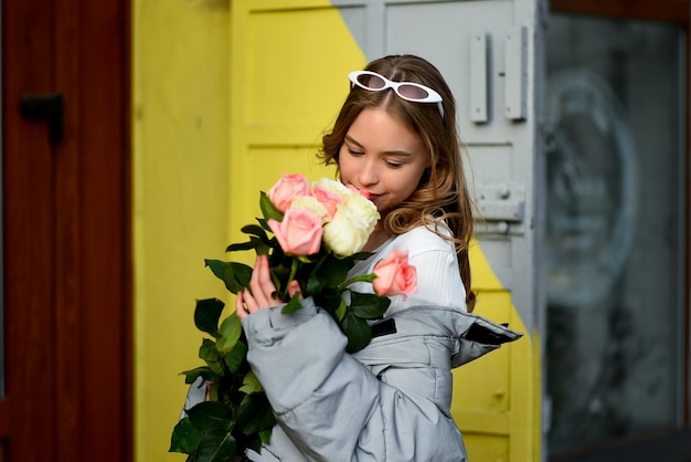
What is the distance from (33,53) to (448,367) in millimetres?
2133

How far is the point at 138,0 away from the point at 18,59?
0.48 m

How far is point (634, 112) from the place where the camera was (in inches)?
220

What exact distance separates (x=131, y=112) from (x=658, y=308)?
126 inches

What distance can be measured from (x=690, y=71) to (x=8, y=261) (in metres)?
3.73

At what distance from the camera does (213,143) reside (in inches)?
149

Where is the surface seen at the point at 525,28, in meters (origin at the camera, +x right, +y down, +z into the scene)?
(0.55, -0.62, 3.26)

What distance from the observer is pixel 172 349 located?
12.5 feet

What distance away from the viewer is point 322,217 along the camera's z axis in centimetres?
198

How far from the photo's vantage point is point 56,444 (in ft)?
12.1

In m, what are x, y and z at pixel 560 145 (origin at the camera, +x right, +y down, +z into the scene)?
(1.05, -0.42, 5.23)

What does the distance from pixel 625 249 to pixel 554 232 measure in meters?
0.52

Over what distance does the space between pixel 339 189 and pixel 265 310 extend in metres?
0.27

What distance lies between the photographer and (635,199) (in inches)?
220

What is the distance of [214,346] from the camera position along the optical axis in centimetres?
220

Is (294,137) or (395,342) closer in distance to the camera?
(395,342)

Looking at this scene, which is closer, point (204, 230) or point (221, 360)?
point (221, 360)

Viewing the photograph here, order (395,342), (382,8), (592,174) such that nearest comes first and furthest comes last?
(395,342)
(382,8)
(592,174)

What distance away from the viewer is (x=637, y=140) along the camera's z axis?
5582 millimetres

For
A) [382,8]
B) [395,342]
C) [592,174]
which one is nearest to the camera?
[395,342]

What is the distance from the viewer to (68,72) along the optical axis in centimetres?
370

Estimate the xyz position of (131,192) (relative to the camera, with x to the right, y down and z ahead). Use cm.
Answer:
(-77, -14, 384)

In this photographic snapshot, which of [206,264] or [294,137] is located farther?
[294,137]
